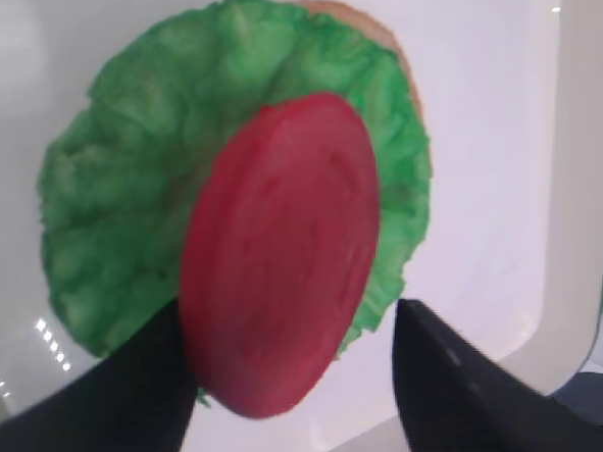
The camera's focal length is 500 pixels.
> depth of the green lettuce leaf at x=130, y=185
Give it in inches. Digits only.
4.9
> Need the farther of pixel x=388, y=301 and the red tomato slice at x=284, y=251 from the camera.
pixel x=388, y=301
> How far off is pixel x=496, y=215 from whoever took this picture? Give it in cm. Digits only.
21.5
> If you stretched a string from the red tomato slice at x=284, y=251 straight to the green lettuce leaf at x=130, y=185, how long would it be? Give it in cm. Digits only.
4.3
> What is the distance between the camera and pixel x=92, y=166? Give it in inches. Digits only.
4.6
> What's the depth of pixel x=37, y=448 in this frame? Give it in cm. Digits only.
6.3
